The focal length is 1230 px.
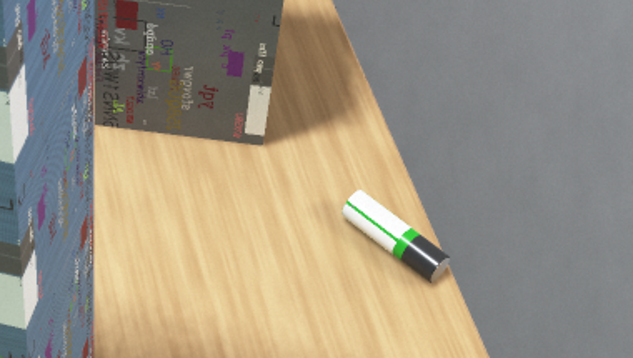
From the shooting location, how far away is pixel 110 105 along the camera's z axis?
1.830ft

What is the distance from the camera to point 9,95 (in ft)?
0.816

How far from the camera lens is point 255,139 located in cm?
57.0

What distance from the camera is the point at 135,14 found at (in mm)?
515

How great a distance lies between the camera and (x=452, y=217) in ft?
3.952

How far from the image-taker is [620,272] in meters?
0.912
